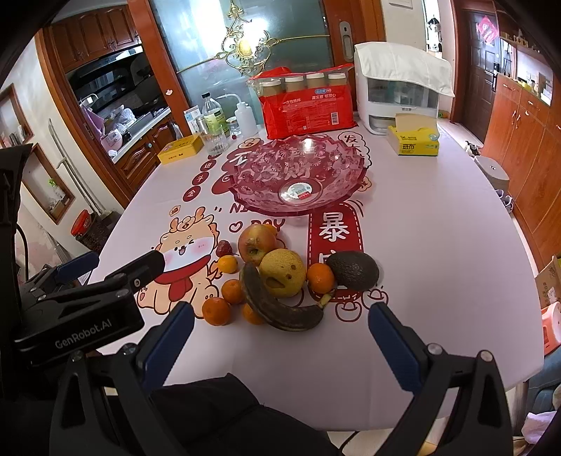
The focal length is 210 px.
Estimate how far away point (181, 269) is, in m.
0.400
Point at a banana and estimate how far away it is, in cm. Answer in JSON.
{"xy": [279, 315], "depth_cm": 25.9}
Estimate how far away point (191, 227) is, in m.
0.467
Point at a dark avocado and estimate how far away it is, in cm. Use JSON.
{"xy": [355, 269], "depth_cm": 27.6}
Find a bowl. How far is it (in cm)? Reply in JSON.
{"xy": [293, 176], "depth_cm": 49.9}
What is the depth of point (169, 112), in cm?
159.6
